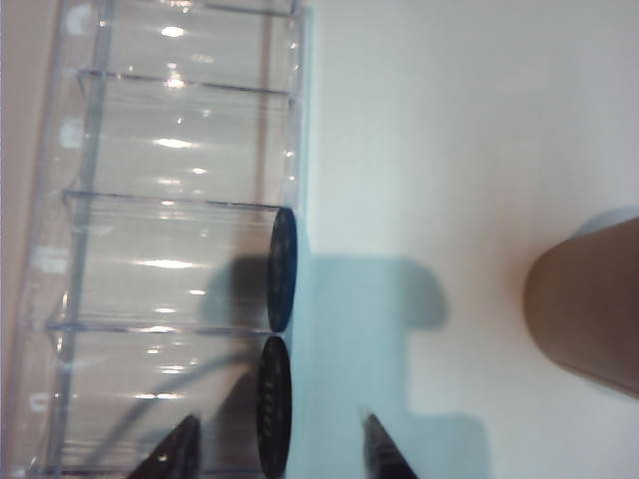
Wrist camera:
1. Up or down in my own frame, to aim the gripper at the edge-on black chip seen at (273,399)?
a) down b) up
a)
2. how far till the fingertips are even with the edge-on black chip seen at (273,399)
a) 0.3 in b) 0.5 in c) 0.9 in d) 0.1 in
c)
